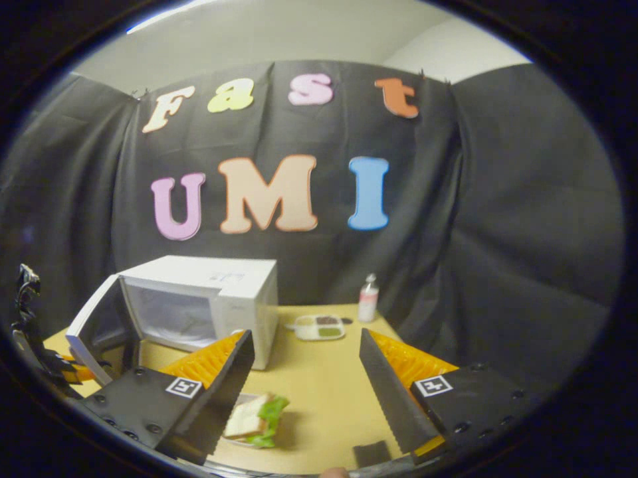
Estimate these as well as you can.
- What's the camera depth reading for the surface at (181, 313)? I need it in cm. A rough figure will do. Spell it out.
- fifty-seven centimetres
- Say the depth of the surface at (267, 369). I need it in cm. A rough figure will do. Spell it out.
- forty-three centimetres
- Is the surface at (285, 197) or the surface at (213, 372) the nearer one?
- the surface at (213, 372)
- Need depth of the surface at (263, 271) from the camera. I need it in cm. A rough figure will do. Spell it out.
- fifty-six centimetres
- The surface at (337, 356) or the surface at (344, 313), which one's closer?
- the surface at (337, 356)
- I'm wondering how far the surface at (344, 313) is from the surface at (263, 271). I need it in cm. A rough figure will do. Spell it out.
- thirty-nine centimetres
